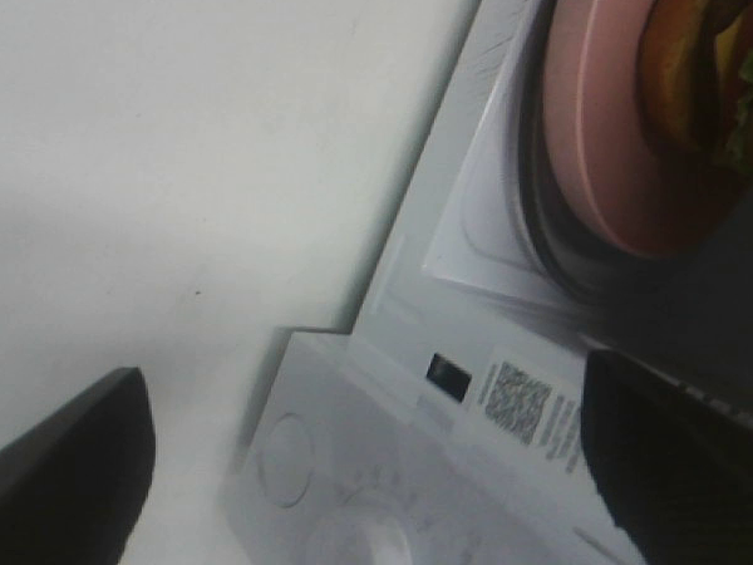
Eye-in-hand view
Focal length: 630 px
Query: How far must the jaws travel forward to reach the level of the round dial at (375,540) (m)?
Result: 0.060 m from the fingertips.
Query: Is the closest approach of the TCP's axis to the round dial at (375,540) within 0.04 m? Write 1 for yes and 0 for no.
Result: 0
